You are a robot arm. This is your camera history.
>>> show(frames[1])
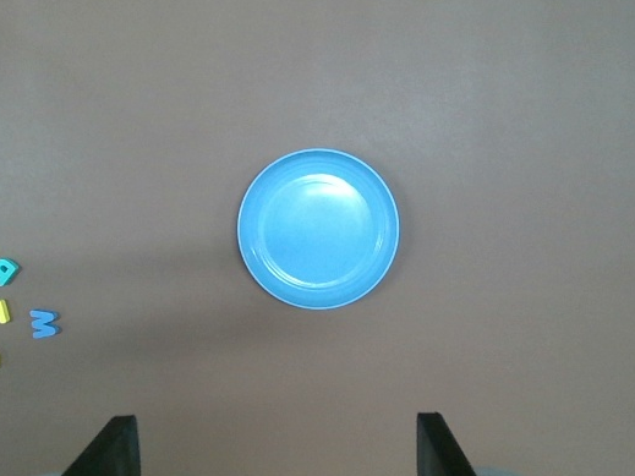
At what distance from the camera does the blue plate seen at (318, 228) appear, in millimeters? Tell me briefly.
It's about 599mm away.
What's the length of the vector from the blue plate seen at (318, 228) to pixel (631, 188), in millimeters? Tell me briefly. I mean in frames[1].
Somewhere around 394mm.
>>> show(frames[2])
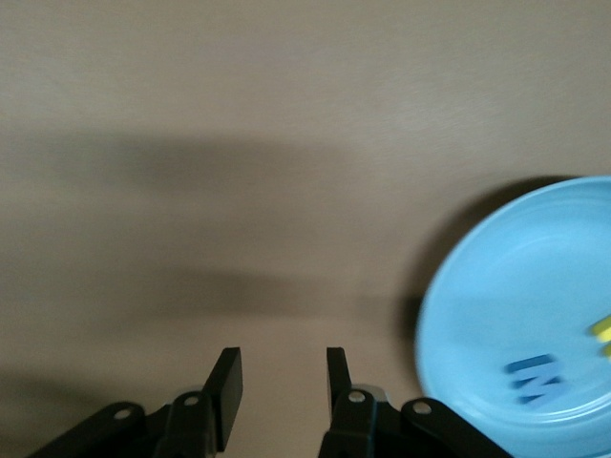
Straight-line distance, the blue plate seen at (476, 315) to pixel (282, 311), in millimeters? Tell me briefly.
approx 131mm
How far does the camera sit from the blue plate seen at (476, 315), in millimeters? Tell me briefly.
It's roughly 246mm from the lens.
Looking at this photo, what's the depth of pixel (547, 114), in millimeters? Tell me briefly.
Maybe 219mm.
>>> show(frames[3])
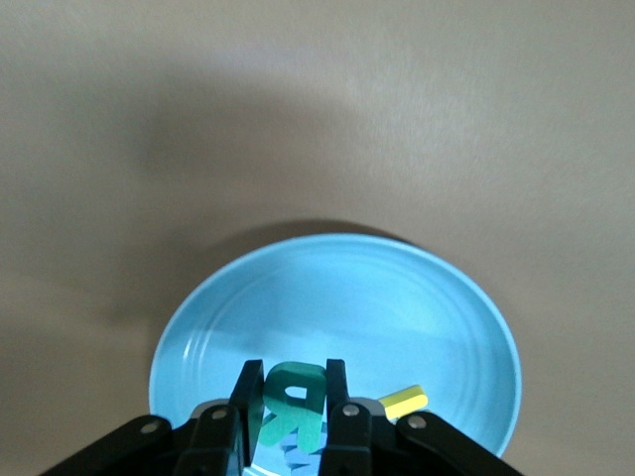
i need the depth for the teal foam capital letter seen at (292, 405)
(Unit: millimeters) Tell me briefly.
The camera is 142mm from the teal foam capital letter seen at (292, 405).
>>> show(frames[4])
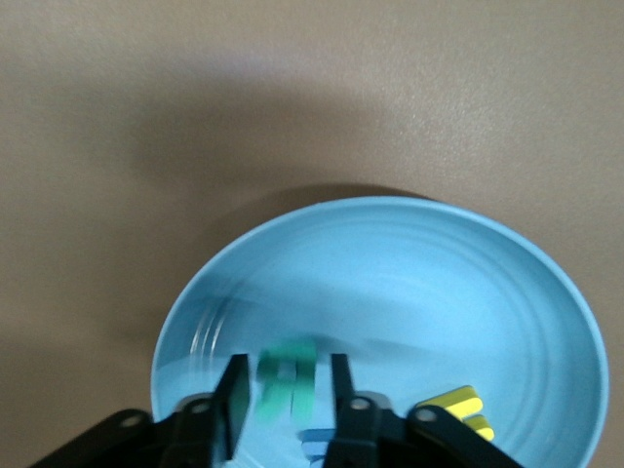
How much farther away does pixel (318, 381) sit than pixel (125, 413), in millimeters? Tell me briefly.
About 77mm further away.
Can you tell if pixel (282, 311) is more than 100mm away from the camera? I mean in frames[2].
yes
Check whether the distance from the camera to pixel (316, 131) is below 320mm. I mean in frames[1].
no
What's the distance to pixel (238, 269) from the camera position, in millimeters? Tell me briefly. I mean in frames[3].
The camera is 180mm from pixel (238, 269).
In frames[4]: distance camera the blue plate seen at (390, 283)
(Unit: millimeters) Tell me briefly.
That's 169mm.
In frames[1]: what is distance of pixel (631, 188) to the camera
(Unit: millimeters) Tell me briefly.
Looks like 593mm.
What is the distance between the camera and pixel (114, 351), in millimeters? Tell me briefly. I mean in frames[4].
Roughly 188mm.
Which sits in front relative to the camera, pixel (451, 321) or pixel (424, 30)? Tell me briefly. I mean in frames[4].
Pixel (424, 30) is closer.
